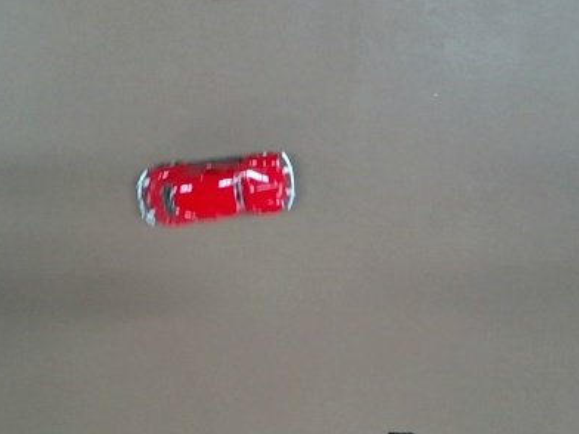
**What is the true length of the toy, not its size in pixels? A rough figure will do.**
Approx. 5 inches.

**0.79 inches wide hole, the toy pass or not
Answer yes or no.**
No.

